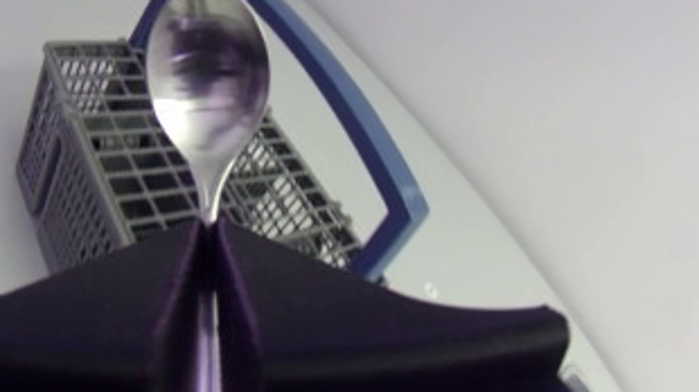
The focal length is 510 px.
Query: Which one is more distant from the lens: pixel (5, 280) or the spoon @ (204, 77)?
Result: Pixel (5, 280)
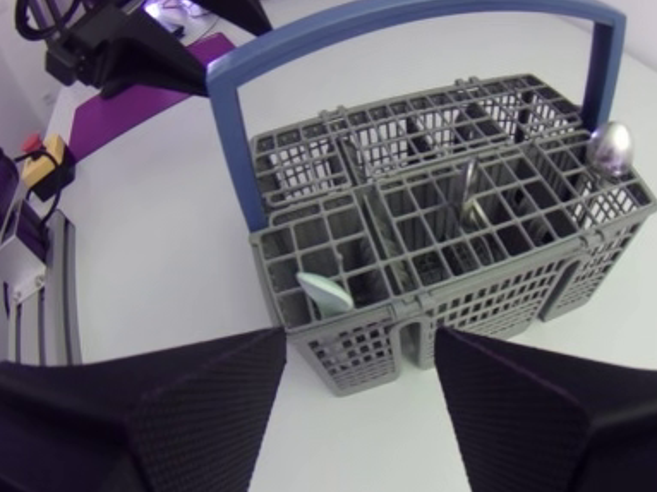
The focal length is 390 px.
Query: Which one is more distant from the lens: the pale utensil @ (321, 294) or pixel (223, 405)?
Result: The pale utensil @ (321, 294)
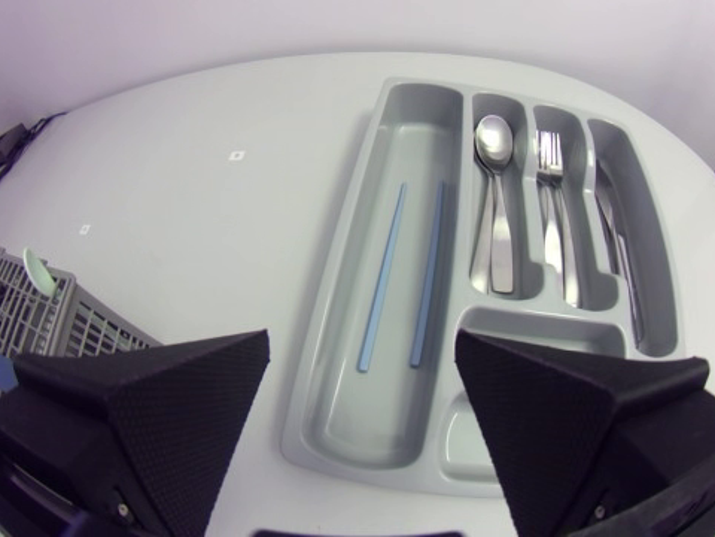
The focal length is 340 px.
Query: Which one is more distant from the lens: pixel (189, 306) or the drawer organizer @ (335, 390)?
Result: Pixel (189, 306)
